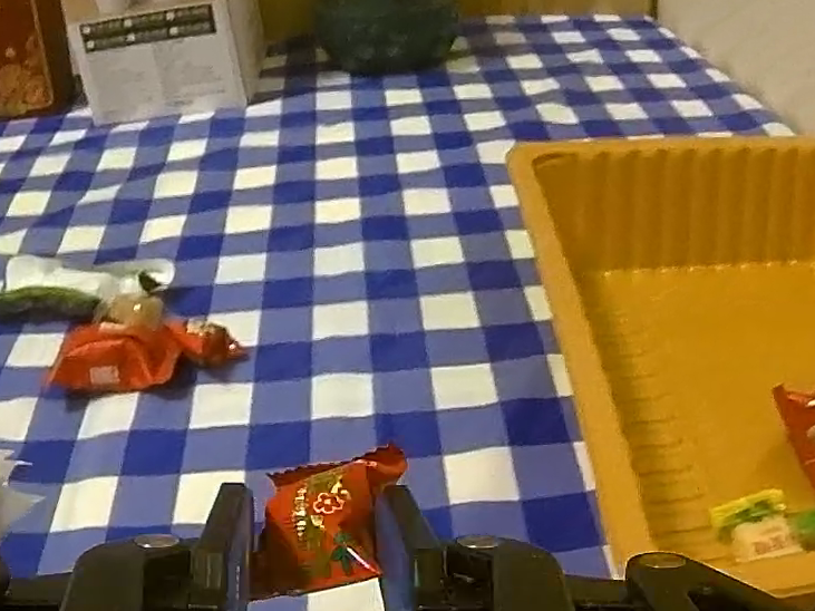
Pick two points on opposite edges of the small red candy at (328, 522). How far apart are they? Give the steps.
True span ~ 2.2 cm
Edge pixels: (317, 464), (341, 586)
Apparent span = sqrt((341 - 317)**2 + (586 - 464)**2) = 124 px
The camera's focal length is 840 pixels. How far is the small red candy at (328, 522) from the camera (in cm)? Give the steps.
Distance from the camera = focal length * true span / apparent span = 840 * 2.2 / 124 = 14.9 cm
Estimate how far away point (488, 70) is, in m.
0.661
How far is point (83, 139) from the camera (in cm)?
64.0
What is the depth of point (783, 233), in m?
0.402
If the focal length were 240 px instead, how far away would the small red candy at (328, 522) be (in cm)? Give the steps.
Distance from the camera = focal length * true span / apparent span = 240 * 2.2 / 124 = 4.3 cm
